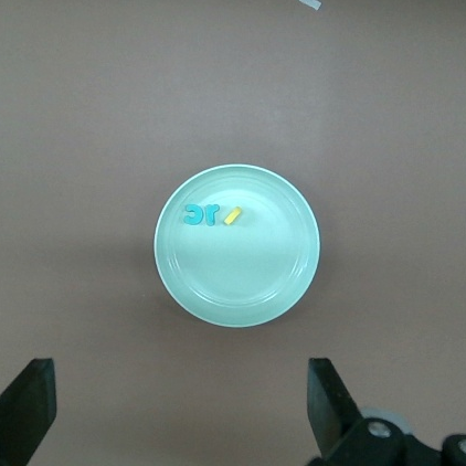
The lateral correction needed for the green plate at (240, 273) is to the right.
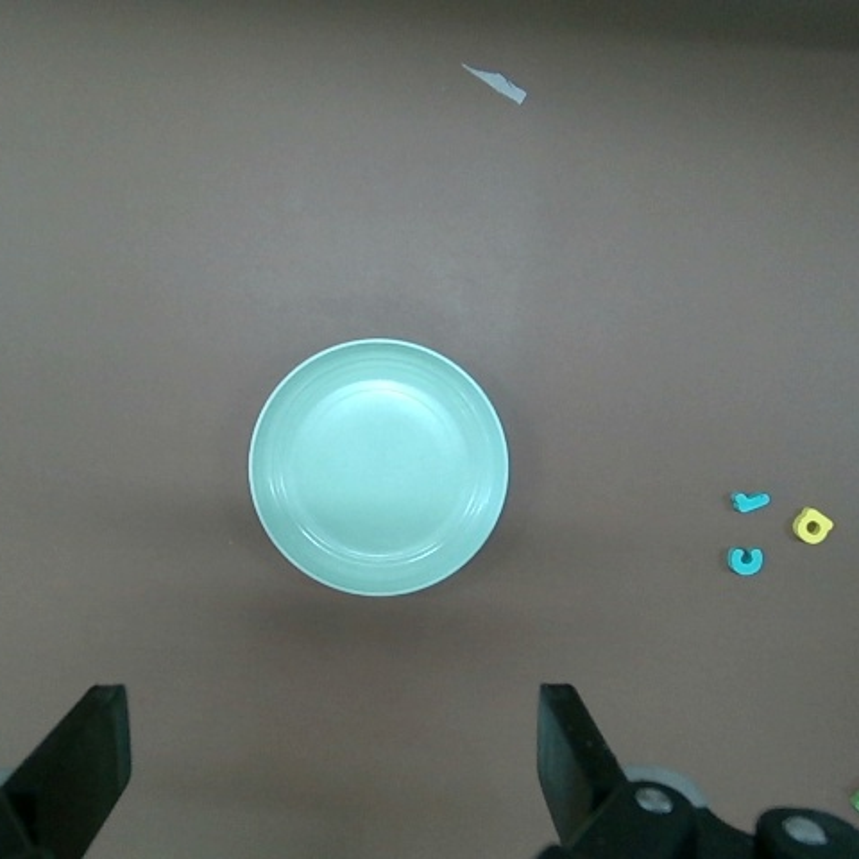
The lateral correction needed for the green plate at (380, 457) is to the right.
